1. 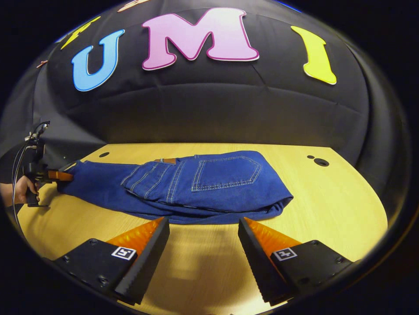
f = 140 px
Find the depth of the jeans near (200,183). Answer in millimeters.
Close to 246 mm.

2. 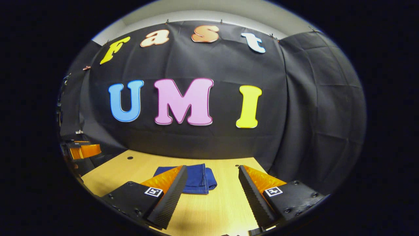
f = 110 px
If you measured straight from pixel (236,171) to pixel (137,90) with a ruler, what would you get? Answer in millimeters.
Looks like 881 mm.

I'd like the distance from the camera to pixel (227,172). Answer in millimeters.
Approximately 572 mm.

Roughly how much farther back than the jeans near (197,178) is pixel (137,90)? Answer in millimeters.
About 99 mm further away.

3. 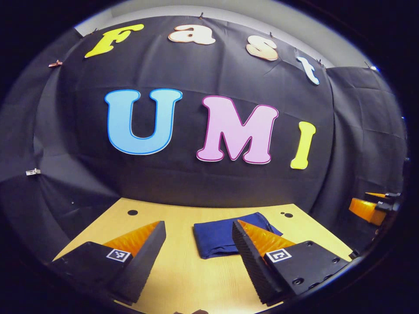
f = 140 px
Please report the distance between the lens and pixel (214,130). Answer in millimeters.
The depth is 577 mm.

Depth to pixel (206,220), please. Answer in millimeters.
The camera is 623 mm from pixel (206,220).

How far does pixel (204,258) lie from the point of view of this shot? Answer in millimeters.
The depth is 368 mm.

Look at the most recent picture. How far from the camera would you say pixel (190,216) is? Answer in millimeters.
About 637 mm.

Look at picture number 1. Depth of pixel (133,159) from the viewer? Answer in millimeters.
It's roughly 429 mm from the lens.

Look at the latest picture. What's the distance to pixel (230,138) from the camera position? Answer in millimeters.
Looks like 593 mm.

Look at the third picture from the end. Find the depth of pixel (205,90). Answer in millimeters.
Roughly 386 mm from the viewpoint.

